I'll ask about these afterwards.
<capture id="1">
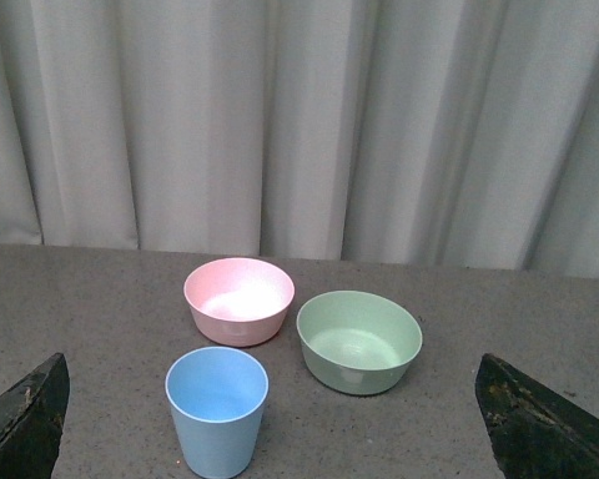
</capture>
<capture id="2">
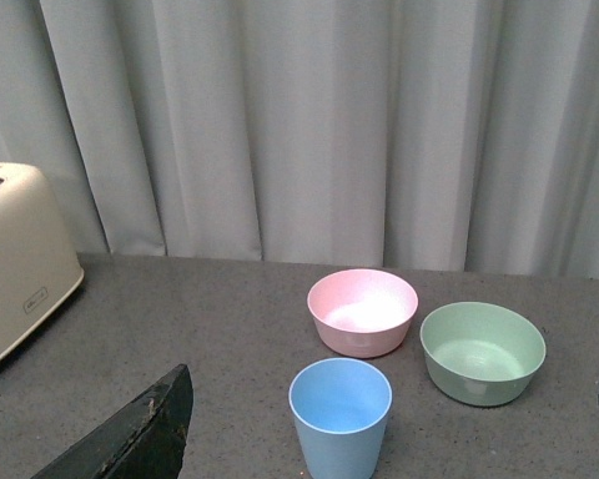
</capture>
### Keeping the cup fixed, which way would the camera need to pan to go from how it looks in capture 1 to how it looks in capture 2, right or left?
left

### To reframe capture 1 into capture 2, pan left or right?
left

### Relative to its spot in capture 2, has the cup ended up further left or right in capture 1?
left

